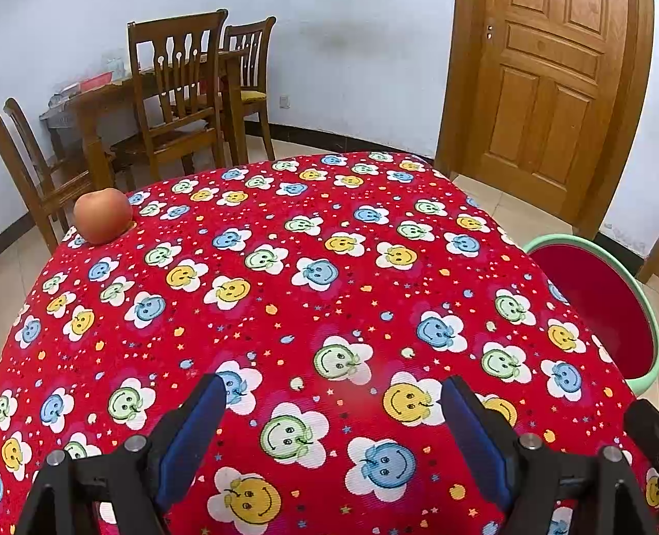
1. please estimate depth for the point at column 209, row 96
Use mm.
approximately 1114 mm
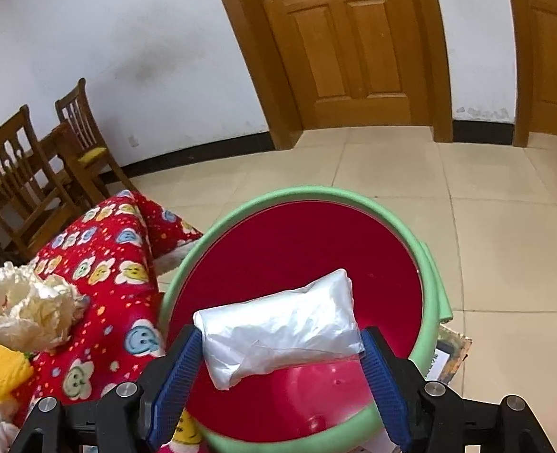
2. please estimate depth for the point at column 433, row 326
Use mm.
approximately 157 mm
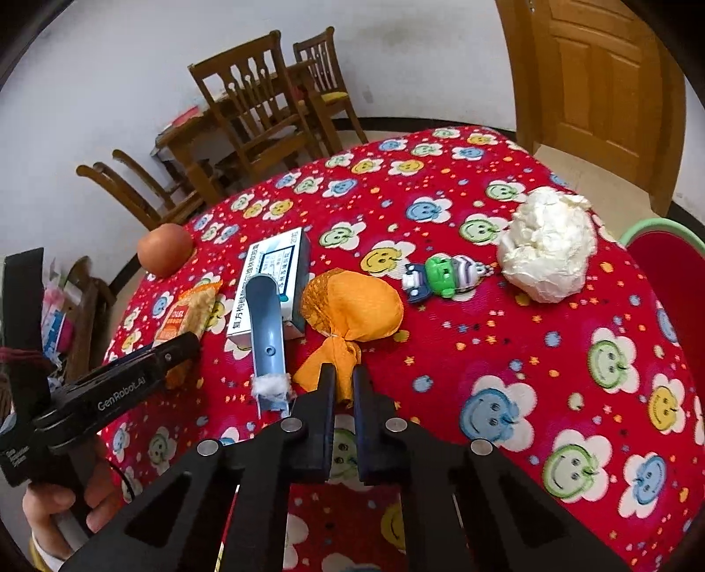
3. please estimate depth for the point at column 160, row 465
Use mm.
approximately 136 mm
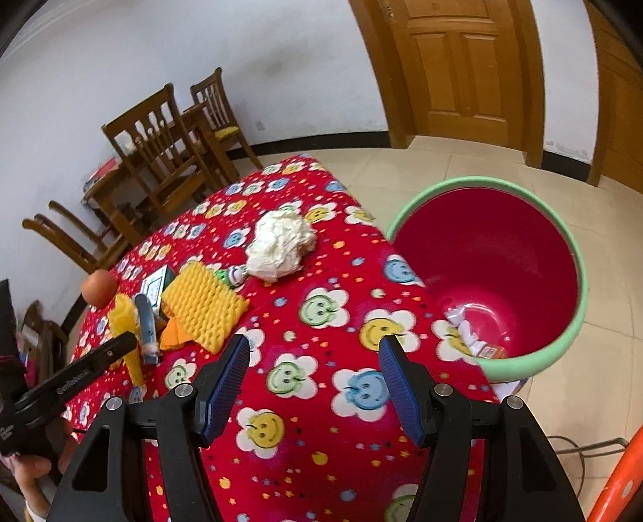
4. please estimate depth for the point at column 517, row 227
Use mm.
approximately 268 mm
